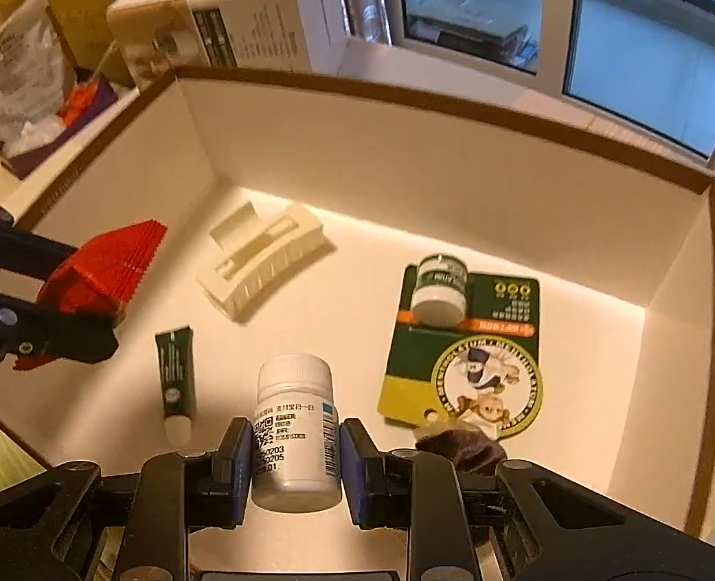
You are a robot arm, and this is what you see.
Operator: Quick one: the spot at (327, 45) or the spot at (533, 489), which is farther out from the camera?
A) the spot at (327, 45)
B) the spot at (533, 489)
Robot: A)
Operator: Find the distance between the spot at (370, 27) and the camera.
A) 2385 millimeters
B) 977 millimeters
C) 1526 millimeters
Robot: C)
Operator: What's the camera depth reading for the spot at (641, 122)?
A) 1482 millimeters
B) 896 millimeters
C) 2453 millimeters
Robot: A)
